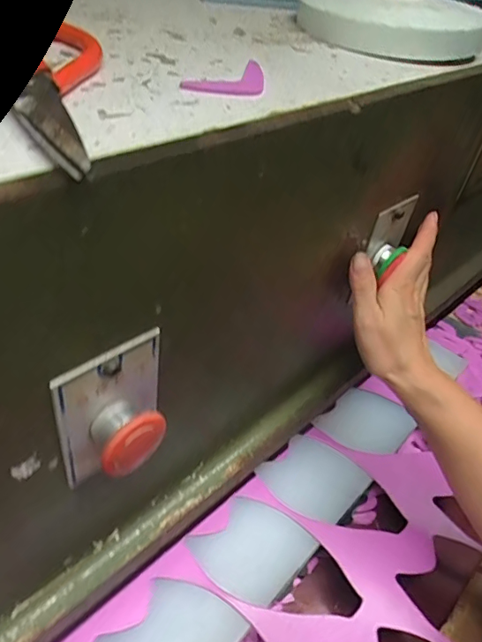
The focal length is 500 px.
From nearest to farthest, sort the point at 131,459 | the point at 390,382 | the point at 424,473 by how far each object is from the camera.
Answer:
the point at 131,459, the point at 390,382, the point at 424,473

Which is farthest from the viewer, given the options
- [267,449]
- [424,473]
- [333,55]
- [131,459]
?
[424,473]

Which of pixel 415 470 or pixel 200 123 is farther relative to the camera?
pixel 415 470

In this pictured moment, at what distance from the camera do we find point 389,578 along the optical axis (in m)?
0.421

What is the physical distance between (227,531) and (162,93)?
350 mm

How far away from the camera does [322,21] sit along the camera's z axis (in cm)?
37.8

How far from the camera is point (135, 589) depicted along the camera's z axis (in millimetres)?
387

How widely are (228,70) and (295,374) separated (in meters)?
0.309

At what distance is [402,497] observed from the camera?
18.93 inches

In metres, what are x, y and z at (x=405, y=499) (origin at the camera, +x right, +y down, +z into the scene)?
(0.158, 0.172, 0.479)

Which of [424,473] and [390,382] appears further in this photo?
[424,473]

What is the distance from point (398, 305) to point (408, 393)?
7.0 cm

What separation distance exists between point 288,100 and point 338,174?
7.5 cm

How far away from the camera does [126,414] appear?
0.269m

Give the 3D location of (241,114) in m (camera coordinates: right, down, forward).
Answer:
(0.000, -0.102, 0.247)

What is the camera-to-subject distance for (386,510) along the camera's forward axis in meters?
0.471

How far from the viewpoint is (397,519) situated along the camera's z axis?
1.532ft

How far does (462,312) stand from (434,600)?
0.426 meters

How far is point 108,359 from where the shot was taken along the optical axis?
0.240m

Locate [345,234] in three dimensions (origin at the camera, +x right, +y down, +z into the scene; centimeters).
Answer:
(8.2, -6.8, 39.1)

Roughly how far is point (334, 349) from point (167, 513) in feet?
0.726

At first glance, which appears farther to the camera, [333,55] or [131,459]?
[333,55]

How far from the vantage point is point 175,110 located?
240 mm
